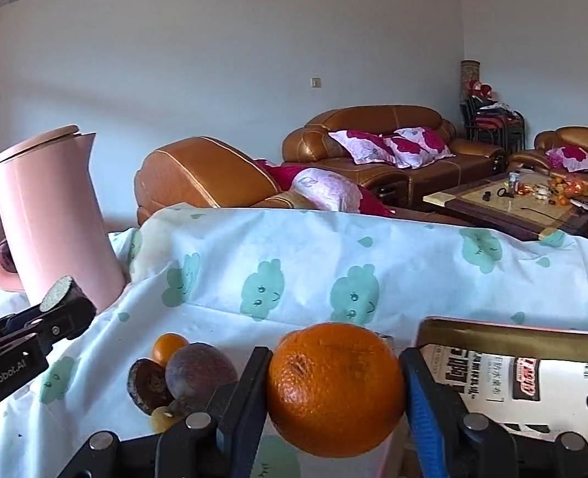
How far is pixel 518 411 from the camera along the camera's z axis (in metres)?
0.167

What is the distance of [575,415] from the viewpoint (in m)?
0.146

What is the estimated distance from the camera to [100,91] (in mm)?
1848

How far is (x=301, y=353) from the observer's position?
0.098 m

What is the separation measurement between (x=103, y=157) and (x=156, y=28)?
971 mm

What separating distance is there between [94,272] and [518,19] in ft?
15.939

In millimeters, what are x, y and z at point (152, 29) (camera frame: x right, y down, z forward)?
(-1028, -1472, 1894)

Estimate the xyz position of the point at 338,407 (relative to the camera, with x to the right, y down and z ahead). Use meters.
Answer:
(0.012, 0.047, 0.086)

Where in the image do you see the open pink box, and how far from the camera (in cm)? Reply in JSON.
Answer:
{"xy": [539, 336], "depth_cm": 18.1}

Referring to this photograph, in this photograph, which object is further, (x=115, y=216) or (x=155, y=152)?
(x=115, y=216)

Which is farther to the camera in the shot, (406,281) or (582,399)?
(406,281)

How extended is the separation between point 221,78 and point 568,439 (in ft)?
8.689

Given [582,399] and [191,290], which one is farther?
[191,290]

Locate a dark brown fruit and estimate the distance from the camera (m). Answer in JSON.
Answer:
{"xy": [146, 385], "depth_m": 0.207}

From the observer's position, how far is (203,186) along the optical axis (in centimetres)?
119.0

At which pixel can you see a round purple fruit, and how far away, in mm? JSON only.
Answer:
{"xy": [201, 374], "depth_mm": 197}

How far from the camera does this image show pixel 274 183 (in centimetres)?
126.5

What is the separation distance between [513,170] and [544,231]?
2136 mm

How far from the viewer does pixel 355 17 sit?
2737mm

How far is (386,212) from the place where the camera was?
157.0 centimetres
